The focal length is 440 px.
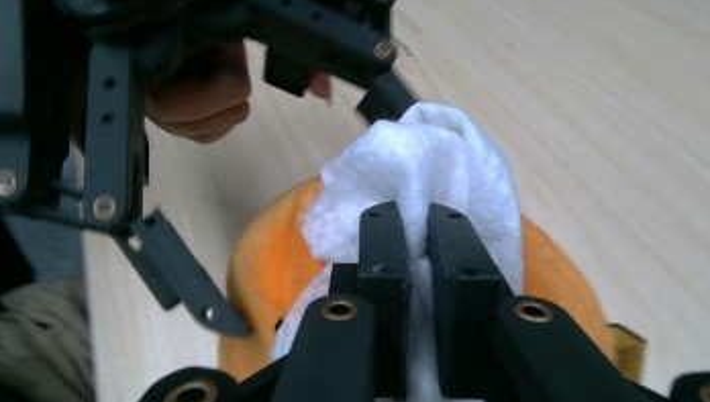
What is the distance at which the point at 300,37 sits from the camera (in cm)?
14.1

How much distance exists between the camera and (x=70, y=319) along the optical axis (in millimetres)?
330

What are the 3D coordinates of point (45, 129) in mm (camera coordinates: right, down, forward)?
(-85, -20, 123)

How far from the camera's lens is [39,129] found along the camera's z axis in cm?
12.1

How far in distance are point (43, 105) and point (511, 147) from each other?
0.836 feet

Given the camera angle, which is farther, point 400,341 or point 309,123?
point 309,123

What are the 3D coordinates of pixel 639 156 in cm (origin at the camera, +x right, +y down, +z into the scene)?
(18.5, -2.9, 28.3)

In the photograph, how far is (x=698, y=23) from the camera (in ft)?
1.246

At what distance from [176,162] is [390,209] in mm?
238

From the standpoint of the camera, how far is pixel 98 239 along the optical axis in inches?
10.22

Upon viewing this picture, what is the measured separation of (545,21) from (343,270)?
0.389 meters

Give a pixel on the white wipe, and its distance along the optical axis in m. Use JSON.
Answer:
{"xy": [433, 164], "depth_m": 0.117}

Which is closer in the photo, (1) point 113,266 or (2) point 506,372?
(2) point 506,372

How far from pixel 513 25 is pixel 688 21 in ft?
0.503

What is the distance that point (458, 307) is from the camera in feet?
0.237

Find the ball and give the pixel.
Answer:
[270,258]

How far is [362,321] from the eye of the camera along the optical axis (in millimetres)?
65

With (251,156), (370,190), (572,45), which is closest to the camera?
(370,190)

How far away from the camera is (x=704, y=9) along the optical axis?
15.49 inches
